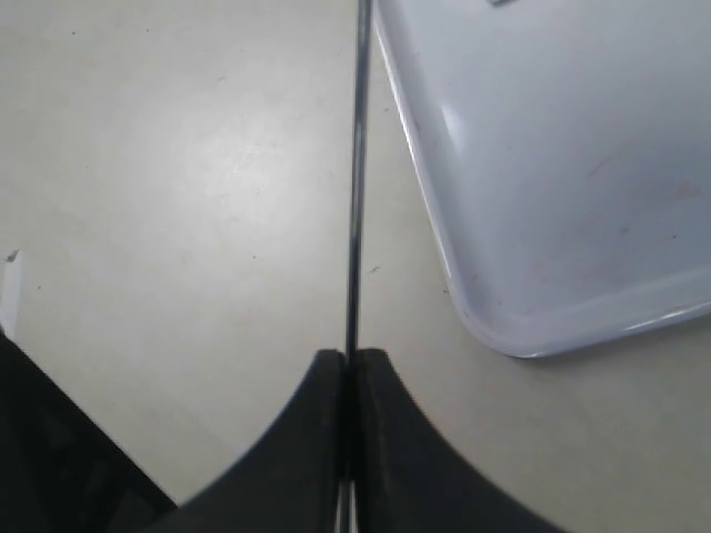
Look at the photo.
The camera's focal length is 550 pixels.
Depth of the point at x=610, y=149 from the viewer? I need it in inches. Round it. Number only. 9
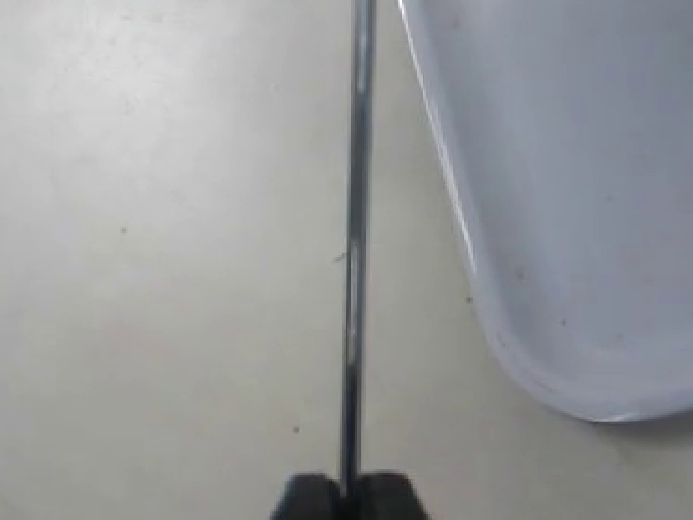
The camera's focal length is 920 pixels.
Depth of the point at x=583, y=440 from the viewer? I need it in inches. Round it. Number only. 9
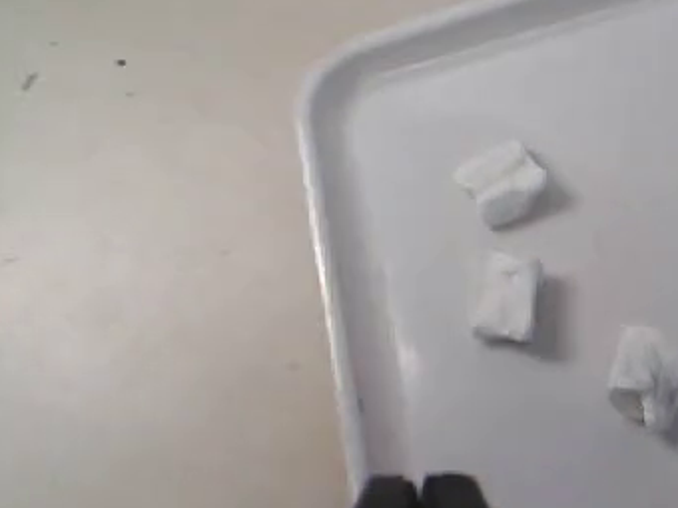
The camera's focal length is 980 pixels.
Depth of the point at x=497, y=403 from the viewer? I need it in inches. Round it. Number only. 12
